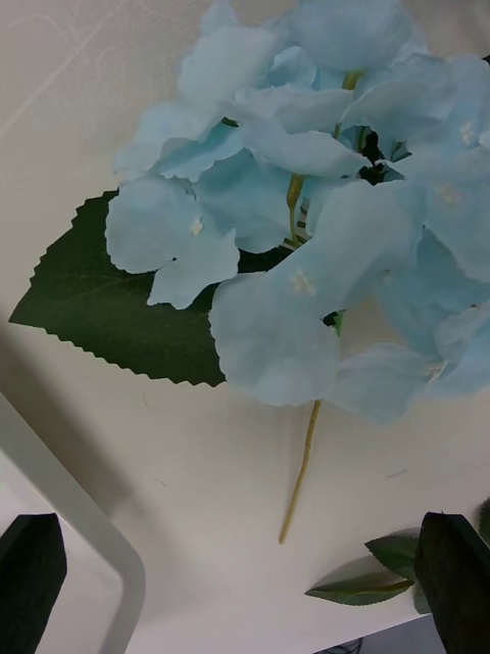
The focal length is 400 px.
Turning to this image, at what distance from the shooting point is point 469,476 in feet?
0.84

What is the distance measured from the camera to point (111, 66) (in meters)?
0.16

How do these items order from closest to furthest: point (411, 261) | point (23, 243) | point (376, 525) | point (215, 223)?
point (411, 261), point (215, 223), point (23, 243), point (376, 525)

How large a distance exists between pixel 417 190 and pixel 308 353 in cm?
4.7

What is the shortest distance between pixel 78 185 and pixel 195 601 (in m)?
0.29

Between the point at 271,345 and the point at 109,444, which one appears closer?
the point at 271,345

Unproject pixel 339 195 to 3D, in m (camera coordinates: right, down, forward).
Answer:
(0.024, -0.032, 0.097)

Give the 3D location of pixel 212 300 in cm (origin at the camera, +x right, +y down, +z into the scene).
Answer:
(-0.9, -0.8, 11.8)

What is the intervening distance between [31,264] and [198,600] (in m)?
0.26

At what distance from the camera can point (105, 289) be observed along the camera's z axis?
122 millimetres

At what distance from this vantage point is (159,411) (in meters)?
0.22

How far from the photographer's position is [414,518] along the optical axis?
0.27 m

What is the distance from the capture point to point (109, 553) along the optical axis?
21.6 centimetres

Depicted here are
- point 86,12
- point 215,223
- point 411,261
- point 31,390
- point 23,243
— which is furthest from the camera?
point 31,390

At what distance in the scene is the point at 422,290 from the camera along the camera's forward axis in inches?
4.07

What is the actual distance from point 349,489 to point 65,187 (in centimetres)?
23.5

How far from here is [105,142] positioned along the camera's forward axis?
0.17m

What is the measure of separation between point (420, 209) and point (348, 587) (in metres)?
0.30

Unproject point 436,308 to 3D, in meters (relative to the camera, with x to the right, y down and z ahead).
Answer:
(0.051, -0.005, 0.104)

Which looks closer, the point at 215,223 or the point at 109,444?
the point at 215,223

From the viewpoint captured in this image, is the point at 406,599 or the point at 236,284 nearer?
the point at 236,284

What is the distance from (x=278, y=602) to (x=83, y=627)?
0.486 feet

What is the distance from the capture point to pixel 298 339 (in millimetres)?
105
